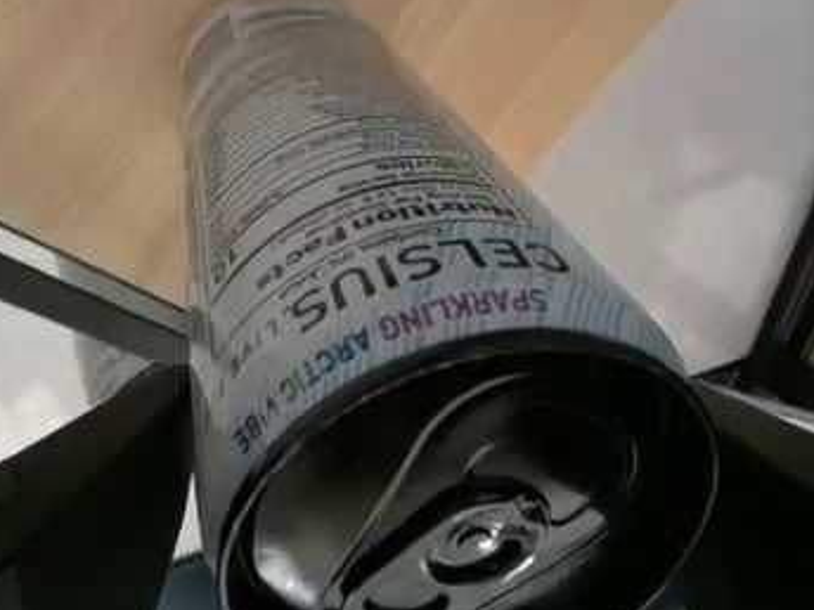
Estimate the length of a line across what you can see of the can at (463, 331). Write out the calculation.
Physical span ~ 5.5 cm
Endpoints: (193, 340), (657, 326)
Span in pixels = sqrt((657 - 193)**2 + (340 - 326)**2) = 464 px
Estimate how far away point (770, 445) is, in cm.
7.8
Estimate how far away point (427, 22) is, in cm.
22.8
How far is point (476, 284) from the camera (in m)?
0.08
